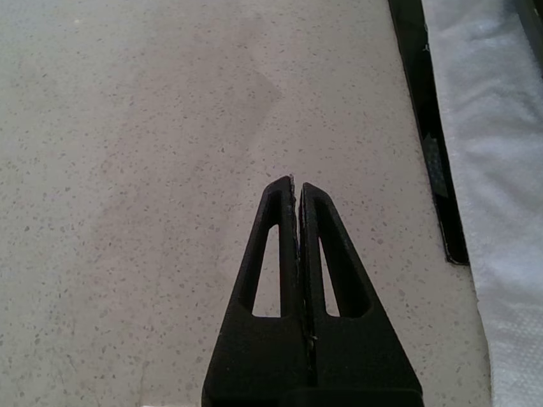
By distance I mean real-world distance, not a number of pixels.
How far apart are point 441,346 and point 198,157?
0.248m

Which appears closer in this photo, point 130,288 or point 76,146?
point 130,288

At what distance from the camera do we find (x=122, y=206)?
34.6cm

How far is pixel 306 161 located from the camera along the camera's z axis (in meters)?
0.374

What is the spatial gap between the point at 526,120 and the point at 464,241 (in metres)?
0.141

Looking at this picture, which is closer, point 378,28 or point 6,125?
point 6,125

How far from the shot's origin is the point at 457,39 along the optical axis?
0.447 metres

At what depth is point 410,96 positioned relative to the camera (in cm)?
41.8

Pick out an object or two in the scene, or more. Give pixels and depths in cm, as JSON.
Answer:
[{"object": "white towel", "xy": [531, 199], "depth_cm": 34.0}]

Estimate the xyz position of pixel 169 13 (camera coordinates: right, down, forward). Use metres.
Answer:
(-0.124, -0.231, 0.497)

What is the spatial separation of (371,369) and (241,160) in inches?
12.25

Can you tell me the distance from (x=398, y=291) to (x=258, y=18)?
0.355m

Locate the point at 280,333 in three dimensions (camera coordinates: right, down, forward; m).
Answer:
(0.002, 0.026, 0.081)

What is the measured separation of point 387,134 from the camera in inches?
15.41

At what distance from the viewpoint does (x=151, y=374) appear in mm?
276

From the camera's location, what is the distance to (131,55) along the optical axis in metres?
0.453

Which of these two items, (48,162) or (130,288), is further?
(48,162)

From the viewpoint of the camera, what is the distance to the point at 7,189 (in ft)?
1.168
